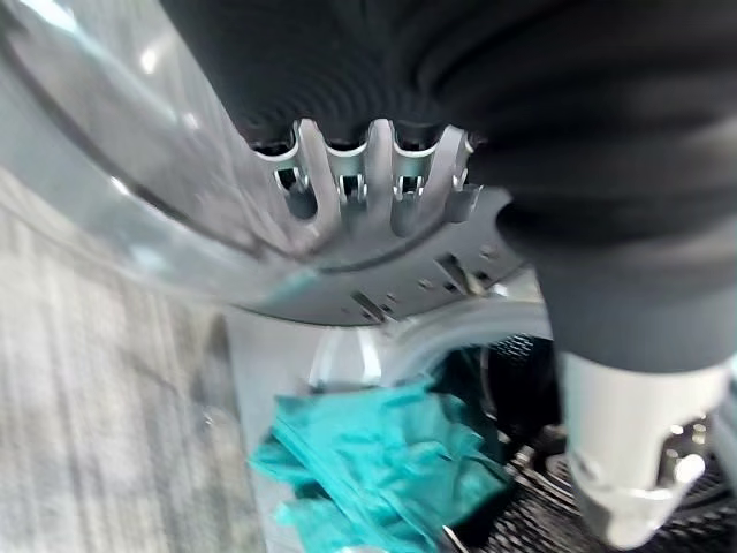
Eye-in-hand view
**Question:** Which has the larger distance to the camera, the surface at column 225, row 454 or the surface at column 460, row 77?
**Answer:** the surface at column 225, row 454

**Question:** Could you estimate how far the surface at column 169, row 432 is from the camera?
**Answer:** 479 mm

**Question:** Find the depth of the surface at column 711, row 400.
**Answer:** 70 mm

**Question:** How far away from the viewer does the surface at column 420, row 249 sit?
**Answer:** 262 mm

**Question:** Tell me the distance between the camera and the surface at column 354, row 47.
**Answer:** 62 mm

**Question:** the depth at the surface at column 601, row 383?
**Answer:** 75 mm

